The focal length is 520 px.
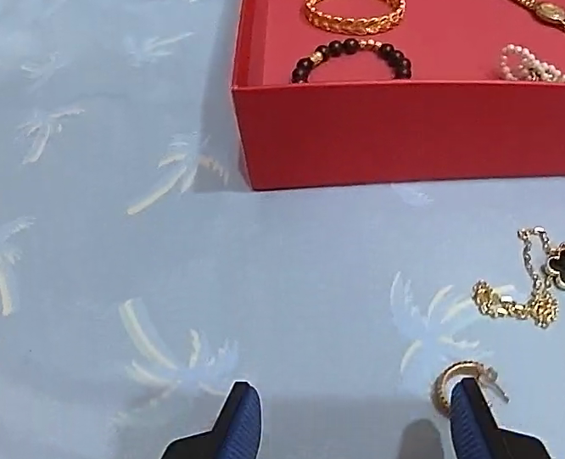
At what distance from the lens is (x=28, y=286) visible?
7.01 inches

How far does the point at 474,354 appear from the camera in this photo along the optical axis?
0.144m

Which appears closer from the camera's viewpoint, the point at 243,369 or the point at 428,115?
the point at 243,369

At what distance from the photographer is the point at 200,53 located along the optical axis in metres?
0.290

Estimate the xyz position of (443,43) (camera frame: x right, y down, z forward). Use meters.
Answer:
(0.086, -0.104, 0.265)

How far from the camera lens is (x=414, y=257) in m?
0.173

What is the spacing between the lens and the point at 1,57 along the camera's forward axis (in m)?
0.330

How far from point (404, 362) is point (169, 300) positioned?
0.078 m

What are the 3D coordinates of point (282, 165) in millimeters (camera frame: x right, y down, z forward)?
(0, -24, 192)

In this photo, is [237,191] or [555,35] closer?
[237,191]

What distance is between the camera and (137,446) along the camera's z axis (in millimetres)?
133

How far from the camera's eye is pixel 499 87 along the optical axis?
0.529 ft

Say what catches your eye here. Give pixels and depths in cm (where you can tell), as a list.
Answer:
- dark bead bracelet (353, 59)
- gold cuff bangle (355, 7)
- small pearl bracelet (533, 66)
- red box (489, 130): 17.7 cm
- gold watch (539, 8): 27.6 cm

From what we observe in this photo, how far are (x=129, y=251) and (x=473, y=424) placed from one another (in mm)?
135

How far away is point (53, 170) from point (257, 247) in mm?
115

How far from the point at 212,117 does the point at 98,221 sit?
77 millimetres

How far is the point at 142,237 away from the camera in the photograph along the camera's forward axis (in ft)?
0.627

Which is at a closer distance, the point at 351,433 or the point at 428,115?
the point at 351,433
